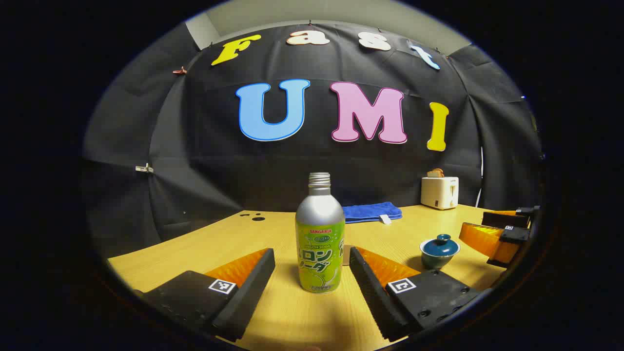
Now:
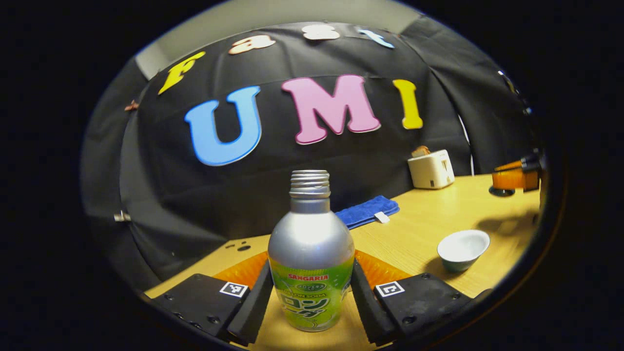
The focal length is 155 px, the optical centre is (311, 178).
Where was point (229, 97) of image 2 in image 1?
[281, 84]
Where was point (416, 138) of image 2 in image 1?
[435, 160]
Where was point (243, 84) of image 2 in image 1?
[295, 75]
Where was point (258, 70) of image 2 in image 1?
[311, 65]
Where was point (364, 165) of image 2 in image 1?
[383, 172]
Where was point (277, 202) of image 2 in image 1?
[299, 184]
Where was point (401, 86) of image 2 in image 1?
[436, 109]
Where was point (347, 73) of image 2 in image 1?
[390, 87]
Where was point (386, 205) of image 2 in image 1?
[391, 211]
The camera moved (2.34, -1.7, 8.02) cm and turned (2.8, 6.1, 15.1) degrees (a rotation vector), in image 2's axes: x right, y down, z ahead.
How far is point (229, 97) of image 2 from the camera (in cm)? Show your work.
Match in image 1: (281, 84)
Lens distortion: too large to triangulate
Estimated depth ≈ 47.0 cm
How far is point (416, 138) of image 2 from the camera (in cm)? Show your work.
Match in image 1: (435, 160)
Lens distortion: too large to triangulate
Estimated depth ≈ 65.9 cm
